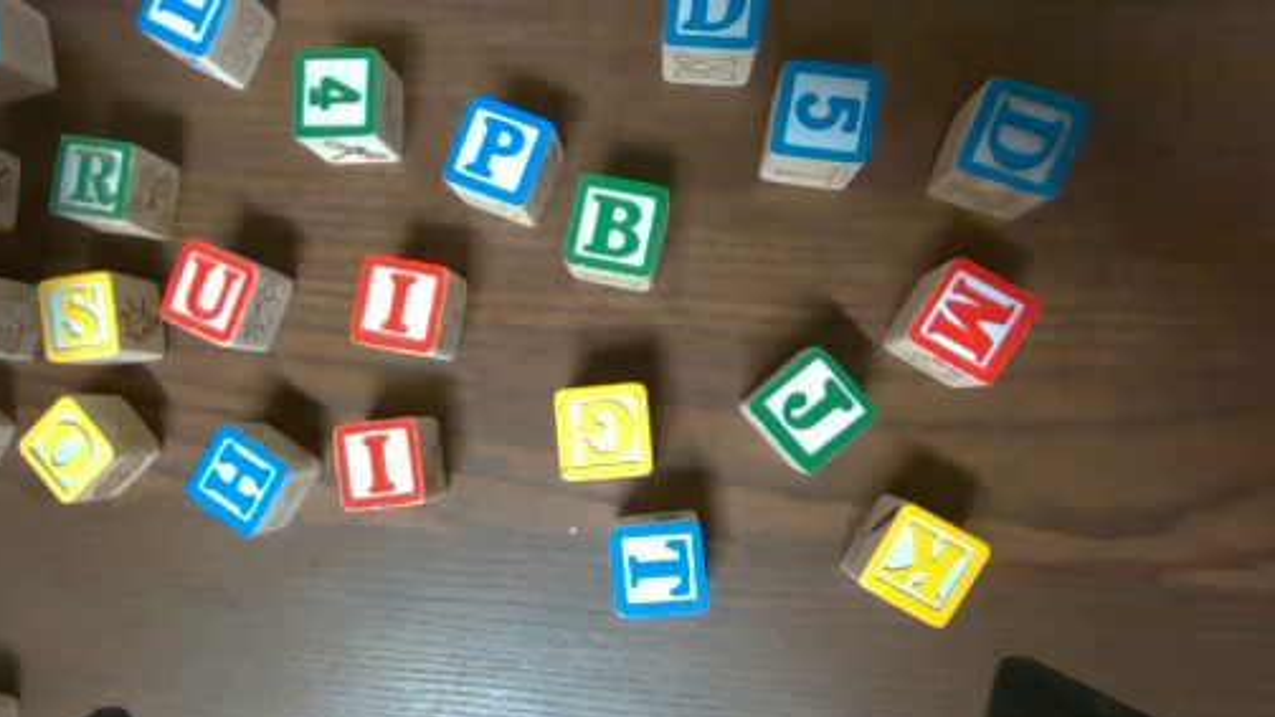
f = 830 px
Operator: What's the grasp width for the yellow-faced cube at (602, 414) in cm?
Robot: ~3.0 centimetres
Operator: Quick check: width of the green-edged cube at (624, 206) in cm?
Robot: ~3.0 centimetres
Operator: Where along the depth axis is the yellow-faced cube at (602, 414), counting from the camera in cm?
Robot: ~27.0 centimetres
